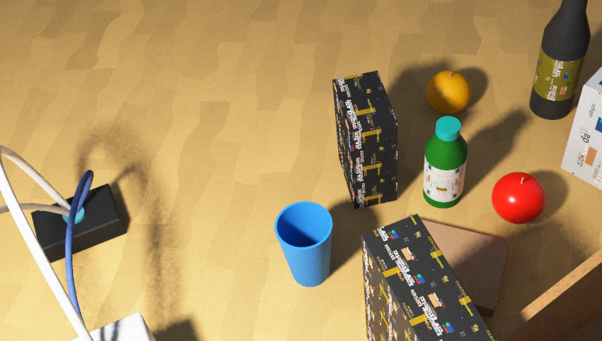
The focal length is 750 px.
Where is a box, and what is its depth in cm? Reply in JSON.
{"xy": [366, 138], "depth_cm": 90.9}
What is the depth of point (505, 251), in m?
0.930
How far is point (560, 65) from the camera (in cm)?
100.2
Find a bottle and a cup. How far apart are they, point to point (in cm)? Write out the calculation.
Bottle: at (444, 164), depth ≈ 93.2 cm
Cup: at (306, 232), depth ≈ 94.1 cm
Difference in the image plane ≈ 19.3 cm
Depth difference = 94.1 - 93.2 = 0.9 cm
Total distance = √(difference in the image plane² + depth difference²) = √(19.3² + 0.9²) = 19.3 cm
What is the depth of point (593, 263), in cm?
74.0
